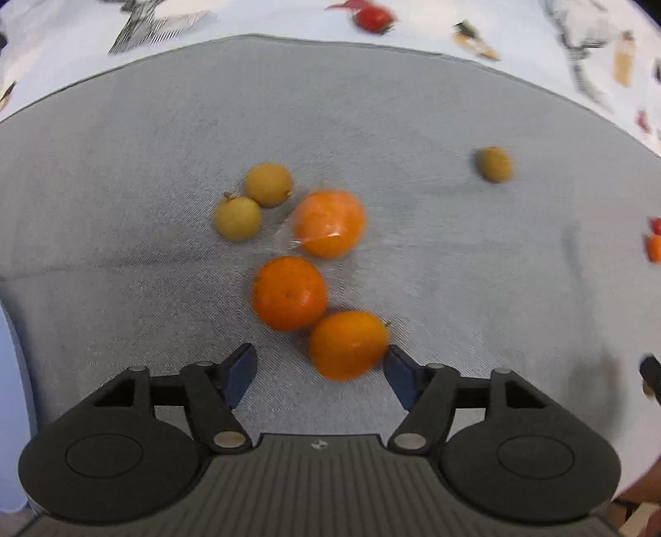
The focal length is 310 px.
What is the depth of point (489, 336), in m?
0.16
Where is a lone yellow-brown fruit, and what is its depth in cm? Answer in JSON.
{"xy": [493, 165], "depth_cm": 18.5}
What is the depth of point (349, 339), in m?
0.13
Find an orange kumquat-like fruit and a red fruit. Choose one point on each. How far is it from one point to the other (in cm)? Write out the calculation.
Orange kumquat-like fruit: at (347, 345), depth ≈ 13.4 cm
Red fruit: at (374, 16), depth ≈ 20.7 cm
Difference in the image plane ≈ 27.5 cm
Depth difference = 20.7 - 13.4 = 7.3 cm
Straight-line distance = √(difference in the image plane² + depth difference²) = √(27.5² + 7.3²) = 28.5 cm
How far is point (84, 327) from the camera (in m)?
0.14
